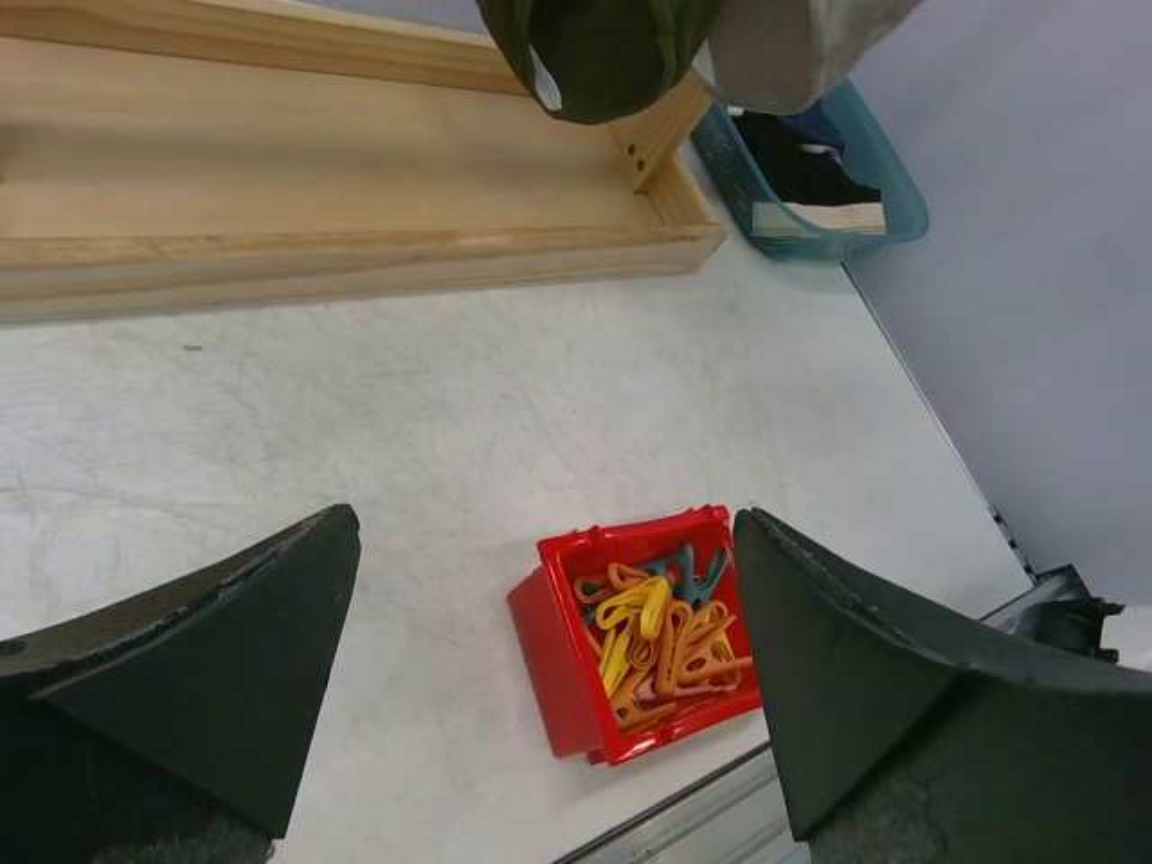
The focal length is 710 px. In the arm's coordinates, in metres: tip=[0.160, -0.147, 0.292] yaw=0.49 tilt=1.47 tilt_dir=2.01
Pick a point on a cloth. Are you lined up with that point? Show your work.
Cloth: at (594, 62)
Spot straight below the gripper: (310, 735)
Gap right in the picture ~ 0.068 m
Gap up in the picture ~ 0.399 m
Picture right, in the arm's axes = (cos(yaw), sin(yaw)) = (cos(0.49), sin(0.49)) = (0.882, 0.471)
Picture up, in the arm's axes = (-sin(yaw), cos(yaw)) = (-0.471, 0.882)
Move = gap right * picture right + gap up * picture up = 0.068 * (0.882, 0.471) + 0.399 * (-0.471, 0.882) = (-0.128, 0.384) m
Target = tip + move = (0.160, -0.147) + (-0.128, 0.384) = (0.032, 0.237) m
Distance to move = sqrt((-0.128)**2 + 0.384**2) = 0.405 m
Lined up (within 0.02 m)? 0.405 >= 0.02, so no
